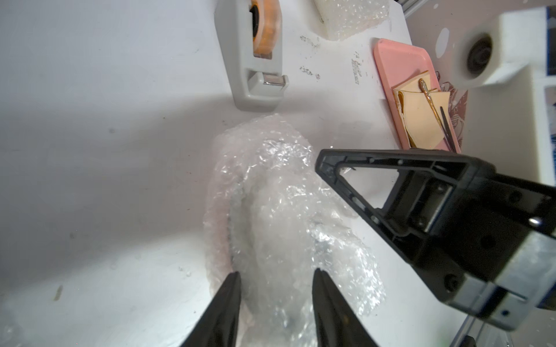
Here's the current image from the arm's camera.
- Estimate how far from the lens the surface at (263,48) is. Measure in m. Round it.
- 0.19 m
- I need to know which of the surface at (307,56) and the surface at (49,231) is farther from the camera.
- the surface at (307,56)
- what is distance of the surface at (104,216) to the camera
Measure in m. Round it.
- 0.14 m
